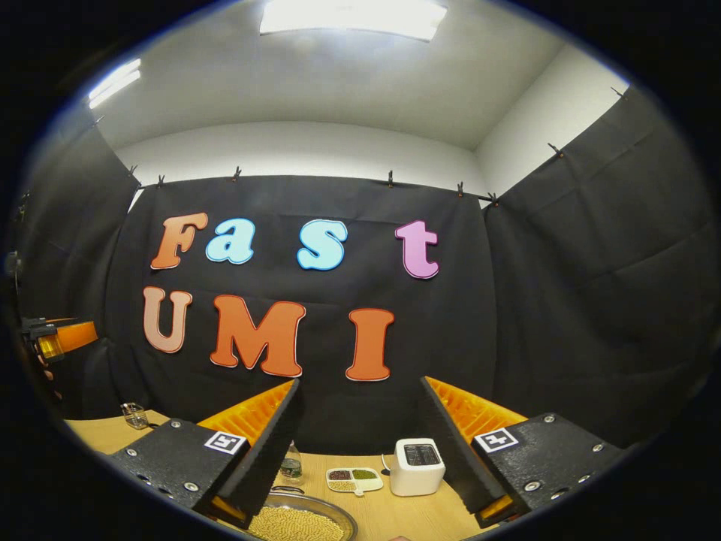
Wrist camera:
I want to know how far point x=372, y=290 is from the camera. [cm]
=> About 72.3 cm.
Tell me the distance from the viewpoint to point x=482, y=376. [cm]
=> About 69.0 cm.
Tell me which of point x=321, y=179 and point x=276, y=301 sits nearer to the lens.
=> That would be point x=276, y=301.
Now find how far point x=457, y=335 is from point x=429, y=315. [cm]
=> Estimated: 12.3 cm.
